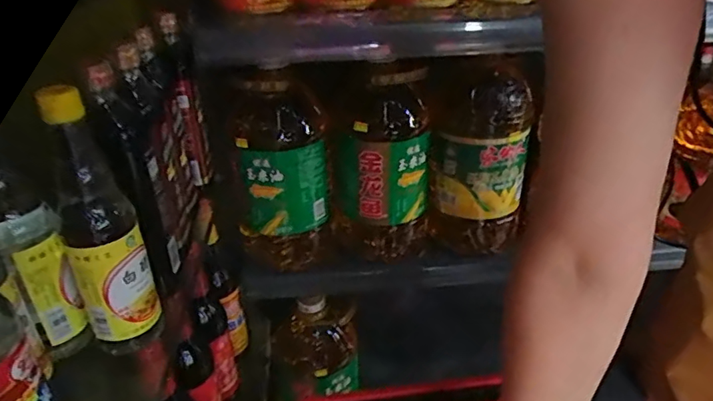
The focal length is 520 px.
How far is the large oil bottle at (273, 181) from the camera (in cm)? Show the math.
Opposite edges: (274, 66), (284, 270)
Real size ≈ 32.3 cm
Size in the image = √((284 − 274)² + (270 − 66)²) = 204 px
Distance from the camera = focal length × real size ÷ size in the image = 520 × 32.3 ÷ 204 = 82.3 cm
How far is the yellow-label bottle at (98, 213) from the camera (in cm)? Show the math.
Opposite edges: (60, 85), (130, 339)
Real size ≈ 22.0 cm
Size in the image = √((130 − 60)² + (339 − 85)²) = 263 px
Distance from the camera = focal length × real size ÷ size in the image = 520 × 22.0 ÷ 263 = 43.5 cm
